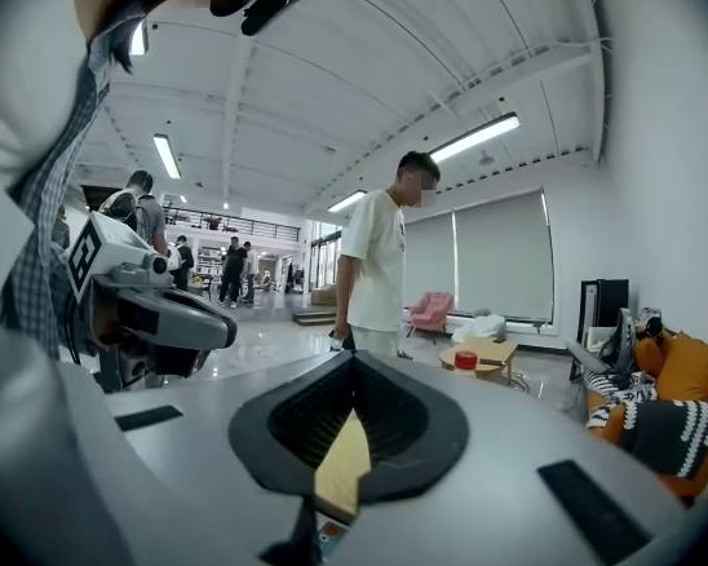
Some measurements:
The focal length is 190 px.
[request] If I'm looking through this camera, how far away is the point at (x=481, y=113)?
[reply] around 152 cm
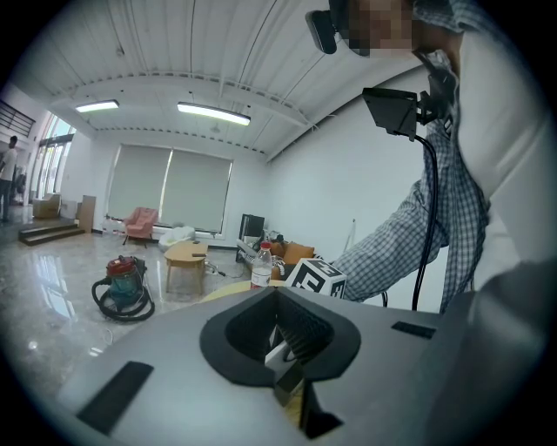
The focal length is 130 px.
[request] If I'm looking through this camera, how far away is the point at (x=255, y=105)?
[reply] around 163 cm
